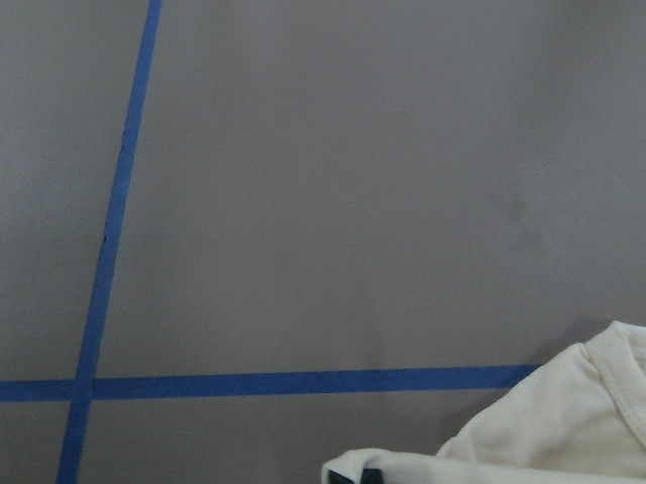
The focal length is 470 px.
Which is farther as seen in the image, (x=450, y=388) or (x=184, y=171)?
(x=184, y=171)

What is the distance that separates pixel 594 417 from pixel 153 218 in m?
0.242

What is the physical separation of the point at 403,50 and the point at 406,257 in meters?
0.149

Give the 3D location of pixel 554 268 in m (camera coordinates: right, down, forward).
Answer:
(0.118, 0.012, 0.240)

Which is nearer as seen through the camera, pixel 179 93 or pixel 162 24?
pixel 179 93

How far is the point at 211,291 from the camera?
246mm

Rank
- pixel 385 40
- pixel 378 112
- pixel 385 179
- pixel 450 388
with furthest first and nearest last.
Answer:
pixel 385 40 > pixel 378 112 > pixel 385 179 > pixel 450 388

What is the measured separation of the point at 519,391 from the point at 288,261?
0.128 metres

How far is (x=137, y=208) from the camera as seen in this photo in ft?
0.889

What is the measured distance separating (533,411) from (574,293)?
6.5cm

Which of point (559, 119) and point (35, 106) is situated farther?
point (35, 106)

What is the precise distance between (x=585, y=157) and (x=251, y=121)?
0.198m

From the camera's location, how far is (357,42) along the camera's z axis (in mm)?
315

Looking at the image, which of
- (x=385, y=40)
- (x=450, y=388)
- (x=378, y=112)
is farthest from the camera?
(x=385, y=40)

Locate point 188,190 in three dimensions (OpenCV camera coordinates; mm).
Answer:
(-79, -32, 274)

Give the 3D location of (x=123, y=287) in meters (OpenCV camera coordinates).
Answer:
(-0.107, 0.023, 0.250)

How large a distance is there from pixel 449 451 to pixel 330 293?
91 millimetres

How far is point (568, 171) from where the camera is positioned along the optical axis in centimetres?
26.4

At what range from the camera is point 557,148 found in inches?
10.65

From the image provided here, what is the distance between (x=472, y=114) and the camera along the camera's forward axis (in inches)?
11.20

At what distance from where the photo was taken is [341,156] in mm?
277

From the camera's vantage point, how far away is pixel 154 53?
0.322 m

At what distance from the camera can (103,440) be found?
0.716ft
